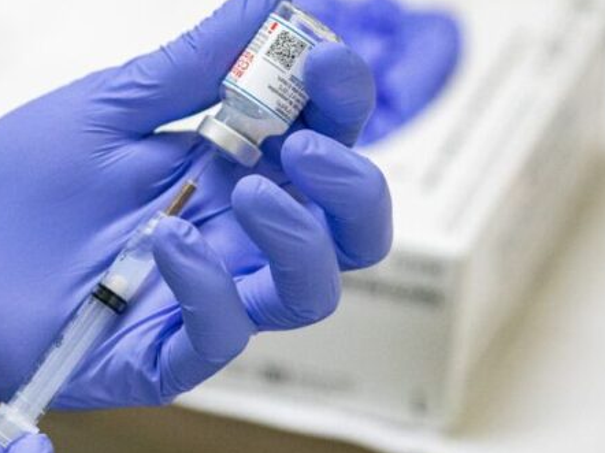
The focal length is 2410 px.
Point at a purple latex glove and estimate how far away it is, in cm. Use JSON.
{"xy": [106, 186], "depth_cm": 70.3}
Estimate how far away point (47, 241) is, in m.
0.71
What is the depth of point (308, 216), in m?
0.65
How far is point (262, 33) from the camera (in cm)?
65.8
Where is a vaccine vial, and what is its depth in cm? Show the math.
Position in the image: (266, 85)
Edge pixels: (226, 155), (307, 13)
Span in pixels = sqrt((307 - 226)^2 + (155 - 13)^2) = 163 px
True span ≈ 4.4 cm
Depth = focal length * true span / span in pixels = 2410 * 4.4 / 163 = 65.1 cm
